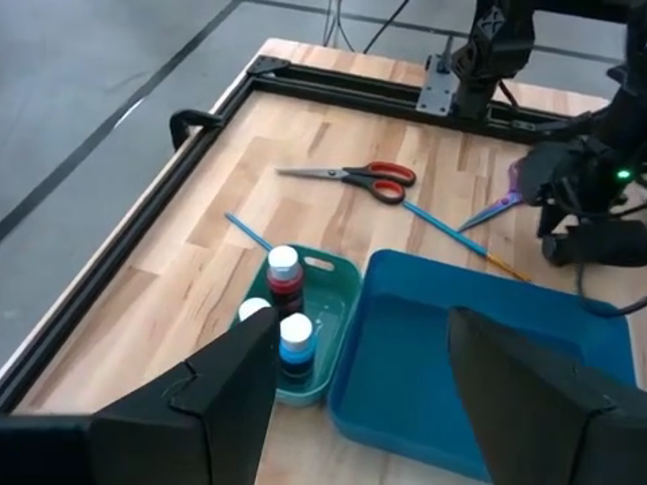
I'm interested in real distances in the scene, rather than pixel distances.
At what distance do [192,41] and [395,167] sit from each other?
2.425 metres

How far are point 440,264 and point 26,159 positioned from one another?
6.848 ft

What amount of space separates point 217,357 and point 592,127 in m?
0.720

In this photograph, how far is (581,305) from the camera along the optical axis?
0.428 m

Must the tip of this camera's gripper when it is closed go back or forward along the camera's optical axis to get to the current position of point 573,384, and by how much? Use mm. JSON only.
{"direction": "back", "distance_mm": 43}

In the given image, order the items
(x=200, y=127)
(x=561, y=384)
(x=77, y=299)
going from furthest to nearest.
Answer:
1. (x=200, y=127)
2. (x=77, y=299)
3. (x=561, y=384)

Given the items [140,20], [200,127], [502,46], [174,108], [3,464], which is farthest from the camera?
[140,20]

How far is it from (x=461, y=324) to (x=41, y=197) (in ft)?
6.752

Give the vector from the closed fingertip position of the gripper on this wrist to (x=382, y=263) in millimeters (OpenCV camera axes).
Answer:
(52, 2, 359)

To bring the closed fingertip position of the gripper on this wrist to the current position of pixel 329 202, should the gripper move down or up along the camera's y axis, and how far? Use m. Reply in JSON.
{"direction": "up", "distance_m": 0.074}

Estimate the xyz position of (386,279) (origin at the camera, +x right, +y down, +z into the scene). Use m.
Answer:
(0.070, 0.041, 0.486)

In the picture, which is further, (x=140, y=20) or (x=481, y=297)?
(x=140, y=20)

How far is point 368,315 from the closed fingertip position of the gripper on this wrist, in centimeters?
37.9

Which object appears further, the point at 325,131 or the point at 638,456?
the point at 325,131

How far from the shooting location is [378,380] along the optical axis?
0.435 m

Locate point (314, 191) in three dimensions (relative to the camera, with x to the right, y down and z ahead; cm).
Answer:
(-1.2, -6.9, 60.4)

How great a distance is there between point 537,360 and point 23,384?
1.599 feet

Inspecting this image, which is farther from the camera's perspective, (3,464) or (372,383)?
(372,383)

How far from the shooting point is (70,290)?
0.478 m

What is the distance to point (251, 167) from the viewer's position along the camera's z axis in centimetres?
63.2

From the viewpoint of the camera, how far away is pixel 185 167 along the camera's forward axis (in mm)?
615

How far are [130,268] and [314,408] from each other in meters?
0.274

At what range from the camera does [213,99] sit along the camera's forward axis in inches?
87.60

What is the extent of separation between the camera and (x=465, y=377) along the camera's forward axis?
94mm

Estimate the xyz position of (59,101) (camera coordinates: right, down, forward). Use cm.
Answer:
(-132.7, -70.9, 219.0)

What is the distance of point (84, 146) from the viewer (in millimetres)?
1977

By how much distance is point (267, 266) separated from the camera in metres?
0.453
